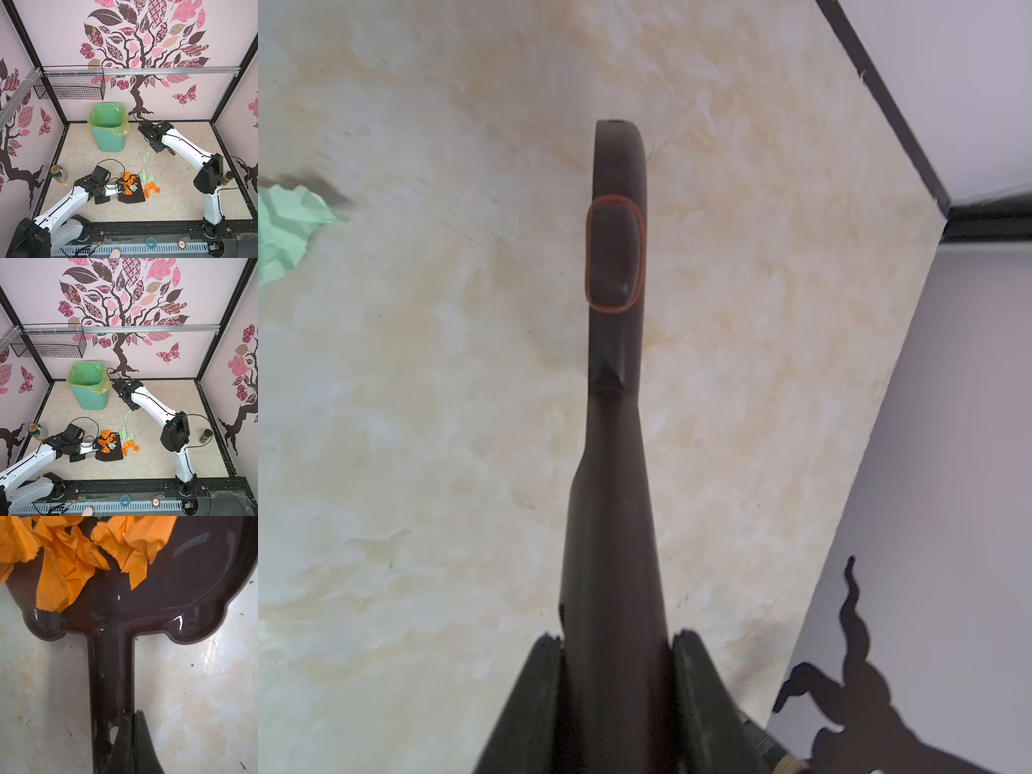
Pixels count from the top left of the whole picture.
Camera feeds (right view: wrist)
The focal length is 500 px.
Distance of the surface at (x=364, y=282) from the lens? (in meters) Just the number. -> 0.218
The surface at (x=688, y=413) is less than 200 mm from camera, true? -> No
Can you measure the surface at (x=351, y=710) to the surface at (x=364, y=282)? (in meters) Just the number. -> 0.204
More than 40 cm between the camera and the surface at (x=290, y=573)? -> No
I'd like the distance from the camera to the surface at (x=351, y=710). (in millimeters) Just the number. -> 250
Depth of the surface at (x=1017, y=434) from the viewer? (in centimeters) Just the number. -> 50.3
